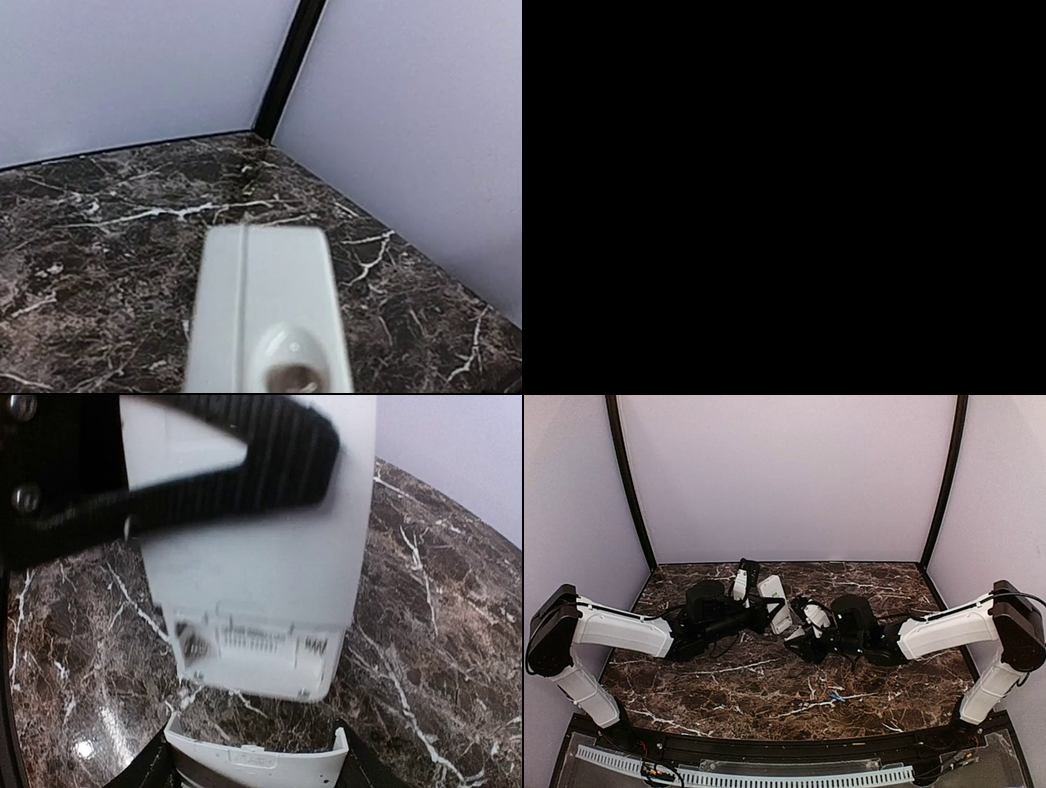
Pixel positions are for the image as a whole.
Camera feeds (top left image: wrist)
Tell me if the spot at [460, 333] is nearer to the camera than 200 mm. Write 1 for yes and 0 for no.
0
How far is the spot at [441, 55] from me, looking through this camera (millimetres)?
653
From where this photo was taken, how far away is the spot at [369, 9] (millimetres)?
716
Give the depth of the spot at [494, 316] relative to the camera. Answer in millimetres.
563
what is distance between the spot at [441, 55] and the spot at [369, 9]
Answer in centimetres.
14.5
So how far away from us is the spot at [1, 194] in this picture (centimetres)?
45.1
